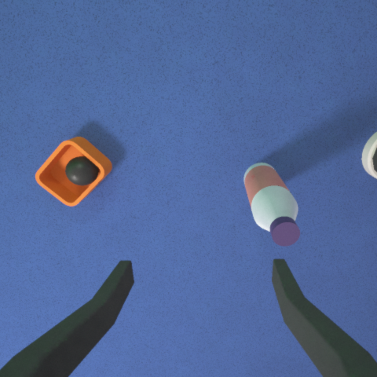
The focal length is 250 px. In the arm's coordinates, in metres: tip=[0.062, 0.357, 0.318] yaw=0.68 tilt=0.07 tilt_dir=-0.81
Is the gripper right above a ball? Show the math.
Ball: pixel (82, 170)
Spot straight below the gripper: (212, 149)
Error right in the picture ≈ -0.192 m
Error up in the picture ≈ -0.018 m
Picture right, in the arm's axes = (cos(yaw), sin(yaw)) = (cos(0.68), sin(0.68)) = (0.778, 0.629)
Picture up, in the arm's axes = (-sin(yaw), cos(yaw)) = (-0.629, 0.778)
Move = error right * picture right + error up * picture up = -0.192 * (0.778, 0.629) + (-0.018) * (-0.629, 0.778) = (-0.138, -0.135) m
Target = tip + move = (0.062, 0.357) + (-0.138, -0.135) = (-0.076, 0.222) m
Length of the move = sqrt((-0.138)^2 + (-0.135)^2) = 0.193 m
Lined up (within 0.02 m)? 0.193 >= 0.02, so no
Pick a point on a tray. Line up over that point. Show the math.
Tray: pixel (57, 174)
Spot straight below the gripper: (212, 149)
Error right in the picture ≈ -0.259 m
Error up in the picture ≈ -0.039 m
Picture right, in the arm's axes = (cos(yaw), sin(yaw)) = (cos(0.68), sin(0.68)) = (0.778, 0.629)
Picture up, in the arm's axes = (-sin(yaw), cos(yaw)) = (-0.629, 0.778)
Move = error right * picture right + error up * picture up = -0.259 * (0.778, 0.629) + (-0.039) * (-0.629, 0.778) = (-0.177, -0.193) m
Target = tip + move = (0.062, 0.357) + (-0.177, -0.193) = (-0.115, 0.164) m
Length of the move = sqrt((-0.177)^2 + (-0.193)^2) = 0.262 m
Lined up already (within 0.02 m)? 0.262 >= 0.02, so no
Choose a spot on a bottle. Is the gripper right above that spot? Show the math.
Bottle: pixel (271, 203)
Spot straight below the gripper: (212, 149)
Error right in the picture ≈ 0.072 m
Error up in the picture ≈ -0.031 m
Picture right, in the arm's axes = (cos(yaw), sin(yaw)) = (cos(0.68), sin(0.68)) = (0.778, 0.629)
Picture up, in the arm's axes = (-sin(yaw), cos(yaw)) = (-0.629, 0.778)
Move = error right * picture right + error up * picture up = 0.072 * (0.778, 0.629) + (-0.031) * (-0.629, 0.778) = (0.076, 0.021) m
Target = tip + move = (0.062, 0.357) + (0.076, 0.021) = (0.138, 0.378) m
Length of the move = sqrt(0.076^2 + 0.021^2) = 0.079 m
Lined up (within 0.02 m)? 0.079 >= 0.02, so no
